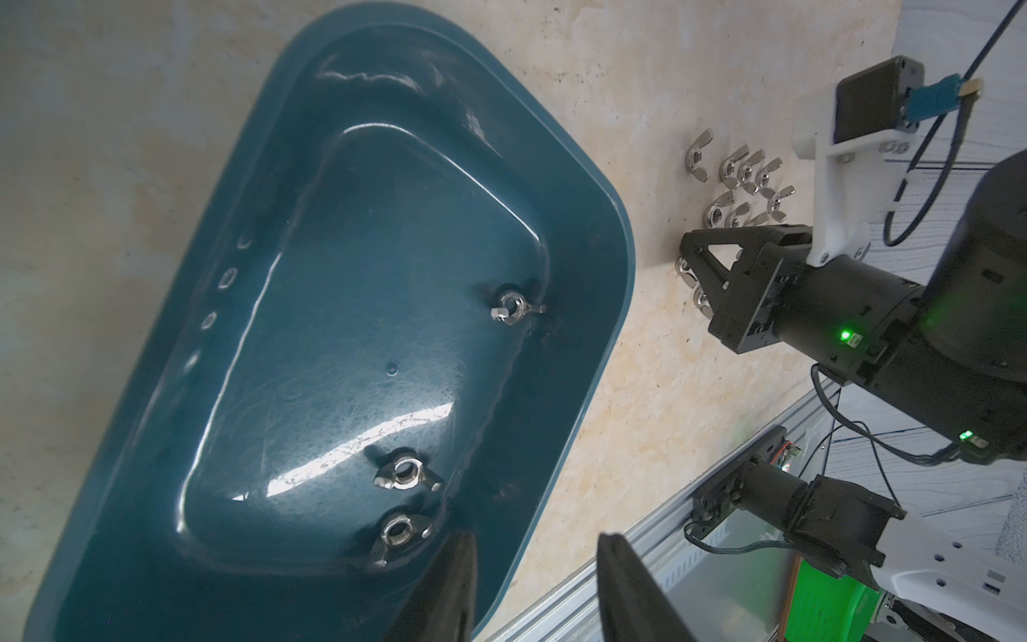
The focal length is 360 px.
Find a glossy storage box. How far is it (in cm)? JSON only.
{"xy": [390, 249], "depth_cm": 17.9}
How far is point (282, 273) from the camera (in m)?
0.158
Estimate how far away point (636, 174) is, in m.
0.257
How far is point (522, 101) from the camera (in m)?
0.133
